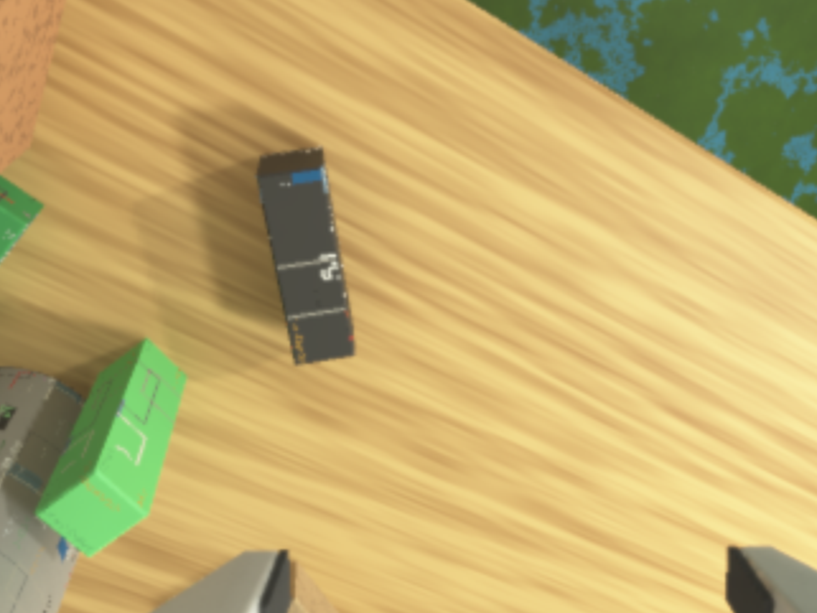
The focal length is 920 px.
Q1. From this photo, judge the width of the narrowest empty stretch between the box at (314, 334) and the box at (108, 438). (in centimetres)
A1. around 4.1 centimeters

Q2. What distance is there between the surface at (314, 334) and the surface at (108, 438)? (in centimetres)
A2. around 7.0 centimeters

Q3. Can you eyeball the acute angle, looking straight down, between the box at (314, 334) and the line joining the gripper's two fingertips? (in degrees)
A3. around 84 deg

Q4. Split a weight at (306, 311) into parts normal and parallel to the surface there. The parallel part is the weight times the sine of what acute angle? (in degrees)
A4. around 0 deg

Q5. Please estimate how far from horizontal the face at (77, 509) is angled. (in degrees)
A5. around 0 deg

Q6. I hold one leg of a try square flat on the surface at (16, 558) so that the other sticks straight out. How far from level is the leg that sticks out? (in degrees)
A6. around 0 deg

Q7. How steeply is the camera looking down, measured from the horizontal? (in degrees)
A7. around 65 deg

